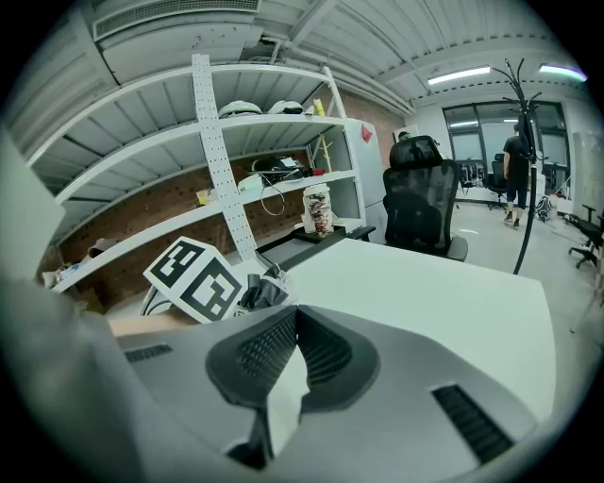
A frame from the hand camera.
Operator: Looking at this photo, is the spot at pixel (198, 137) or the spot at pixel (326, 199) farther from where the picture was taken?
Robot: The spot at pixel (198, 137).
Operator: Checking: how far is the spot at pixel (326, 199) from the spot at pixel (198, 137) (cm)?
Robot: 76.7 cm.
Operator: Quick one: depth of the spot at pixel (372, 176) (cm)?
Robot: 124.0 cm.
Operator: Which one is more in the foreground, the spot at pixel (223, 294) or the spot at pixel (413, 208)?
Robot: The spot at pixel (223, 294).
Operator: Which one is closer to the lens, the spot at pixel (289, 119) or the spot at pixel (392, 242), in this image?
Robot: The spot at pixel (289, 119).
Operator: I'm wondering how far the spot at pixel (372, 176) is from the spot at pixel (413, 208). (in cm)
Robot: 62.0 cm.
Operator: Between the spot at pixel (223, 294) and the spot at pixel (392, 242), how far is it (cm)?
Robot: 112.6 cm.
